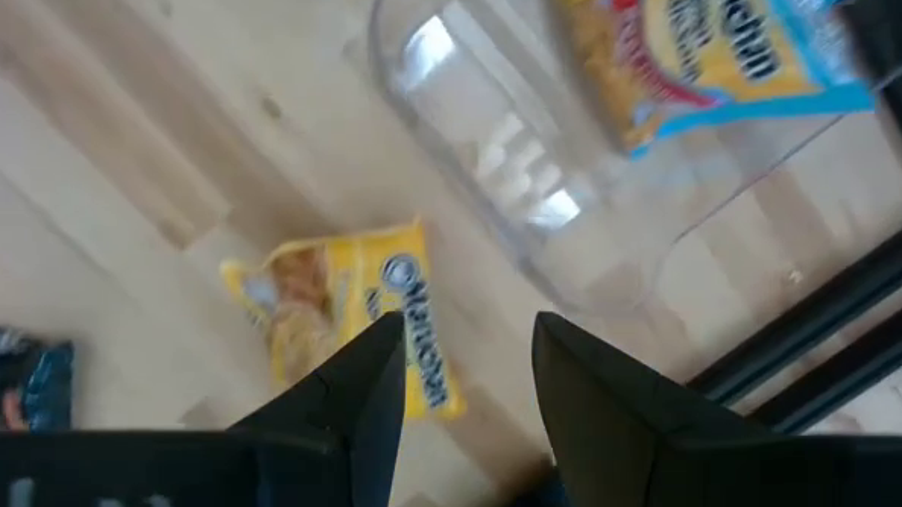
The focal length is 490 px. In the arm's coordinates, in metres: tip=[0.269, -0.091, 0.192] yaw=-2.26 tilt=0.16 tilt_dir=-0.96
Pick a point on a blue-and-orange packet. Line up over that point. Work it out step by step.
Blue-and-orange packet: at (708, 50)
Where the gripper would land: (430, 216)
Offset right in the picture ~ 0.123 m
Offset up in the picture ~ 0.085 m
Picture right, in the arm's axes = (cos(yaw), sin(yaw)) = (cos(-2.26), sin(-2.26)) = (-0.636, -0.772)
Picture up, in the arm's axes = (-sin(yaw), cos(yaw)) = (0.772, -0.636)
Move = offset right * picture right + offset up * picture up = 0.123 * (-0.636, -0.772) + 0.085 * (0.772, -0.636) = (-0.013, -0.149) m
Goal = tip + move = (0.269, -0.091) + (-0.013, -0.149) = (0.256, -0.240) m
Distance to move = sqrt((-0.013)**2 + (-0.149)**2) = 0.150 m
Lined up already (within 0.02 m)? 0.150 >= 0.02, so no
